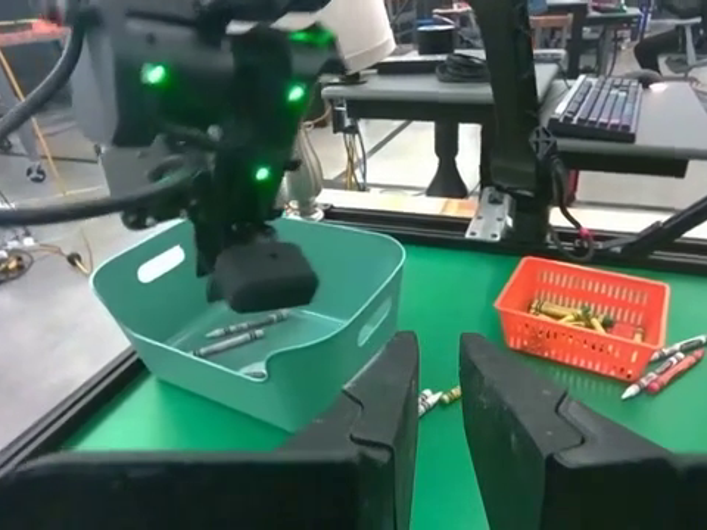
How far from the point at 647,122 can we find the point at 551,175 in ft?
1.690

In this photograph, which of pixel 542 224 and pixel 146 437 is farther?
pixel 542 224

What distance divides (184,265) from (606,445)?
548 millimetres

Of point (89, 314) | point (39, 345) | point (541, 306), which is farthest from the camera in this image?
point (89, 314)

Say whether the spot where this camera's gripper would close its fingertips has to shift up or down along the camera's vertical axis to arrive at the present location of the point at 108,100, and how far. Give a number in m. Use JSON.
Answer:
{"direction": "up", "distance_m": 0.099}

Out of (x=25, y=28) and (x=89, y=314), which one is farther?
(x=25, y=28)

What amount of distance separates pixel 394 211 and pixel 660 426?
0.491 metres

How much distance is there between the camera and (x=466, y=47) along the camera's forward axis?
127.2 centimetres

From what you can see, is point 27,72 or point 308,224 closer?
point 308,224

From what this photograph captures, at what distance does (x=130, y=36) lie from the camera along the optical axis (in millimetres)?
227

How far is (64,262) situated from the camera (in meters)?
2.696

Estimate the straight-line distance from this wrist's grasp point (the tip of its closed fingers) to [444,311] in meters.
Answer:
0.458

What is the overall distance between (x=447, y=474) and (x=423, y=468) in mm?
20

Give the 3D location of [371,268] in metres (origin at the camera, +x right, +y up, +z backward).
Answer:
(0.020, -0.004, -0.503)

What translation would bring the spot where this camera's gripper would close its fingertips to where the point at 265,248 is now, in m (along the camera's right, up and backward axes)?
(-0.077, 0.031, -0.216)

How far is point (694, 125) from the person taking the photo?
2.890 ft

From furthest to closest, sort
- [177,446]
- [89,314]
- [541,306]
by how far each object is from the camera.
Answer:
[89,314] > [541,306] > [177,446]

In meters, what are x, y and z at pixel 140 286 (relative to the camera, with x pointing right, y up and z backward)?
(-0.219, -0.022, -0.514)

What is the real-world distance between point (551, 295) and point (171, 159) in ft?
1.385

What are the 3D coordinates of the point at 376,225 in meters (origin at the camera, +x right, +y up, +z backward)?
(0.037, 0.061, -0.750)

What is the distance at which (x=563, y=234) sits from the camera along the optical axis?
0.651m

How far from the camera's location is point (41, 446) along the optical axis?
17.19 inches

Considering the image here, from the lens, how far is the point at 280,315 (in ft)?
1.876

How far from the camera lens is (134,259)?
0.510 m

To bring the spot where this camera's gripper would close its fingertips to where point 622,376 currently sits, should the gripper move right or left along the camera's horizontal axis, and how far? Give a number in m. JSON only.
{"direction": "right", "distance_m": 0.233}

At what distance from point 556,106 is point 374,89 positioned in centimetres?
39.8

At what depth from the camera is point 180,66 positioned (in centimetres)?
24.4
